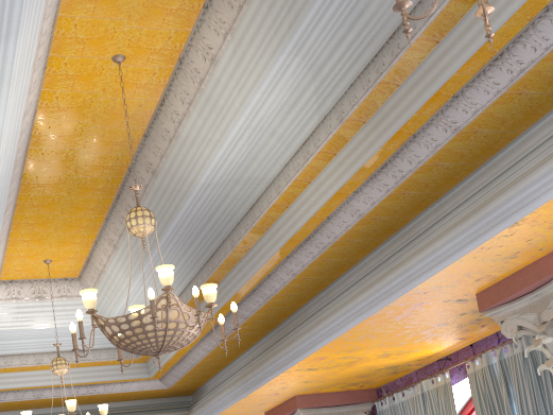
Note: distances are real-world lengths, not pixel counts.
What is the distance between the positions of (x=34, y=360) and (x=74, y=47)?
546cm

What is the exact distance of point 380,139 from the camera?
233 inches

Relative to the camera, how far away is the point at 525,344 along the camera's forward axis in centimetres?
800

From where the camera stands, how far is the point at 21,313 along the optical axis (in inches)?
406

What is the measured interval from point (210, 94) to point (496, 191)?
206cm

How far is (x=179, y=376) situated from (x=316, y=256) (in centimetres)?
423

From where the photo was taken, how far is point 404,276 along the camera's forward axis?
667 centimetres

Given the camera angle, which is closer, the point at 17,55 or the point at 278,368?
the point at 17,55

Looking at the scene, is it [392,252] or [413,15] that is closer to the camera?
[413,15]

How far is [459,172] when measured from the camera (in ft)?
20.6

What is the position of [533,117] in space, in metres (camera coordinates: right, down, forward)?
(1.50, -0.50, 5.67)

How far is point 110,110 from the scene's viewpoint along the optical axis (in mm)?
7111

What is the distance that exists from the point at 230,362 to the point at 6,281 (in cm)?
274

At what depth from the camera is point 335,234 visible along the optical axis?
7.07 meters

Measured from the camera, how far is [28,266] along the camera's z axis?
989 cm

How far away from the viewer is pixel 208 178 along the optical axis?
289 inches

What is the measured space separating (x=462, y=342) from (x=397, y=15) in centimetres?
435

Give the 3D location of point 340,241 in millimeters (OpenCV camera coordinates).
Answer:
(492, 275, 7197)

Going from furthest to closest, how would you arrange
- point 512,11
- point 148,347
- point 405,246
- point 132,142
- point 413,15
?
1. point 132,142
2. point 405,246
3. point 148,347
4. point 413,15
5. point 512,11

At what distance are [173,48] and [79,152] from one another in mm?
1582

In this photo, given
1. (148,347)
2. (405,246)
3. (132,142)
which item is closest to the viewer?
(148,347)

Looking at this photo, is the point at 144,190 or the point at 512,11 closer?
the point at 512,11

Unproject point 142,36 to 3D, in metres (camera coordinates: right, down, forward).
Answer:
(-0.88, -1.08, 6.30)
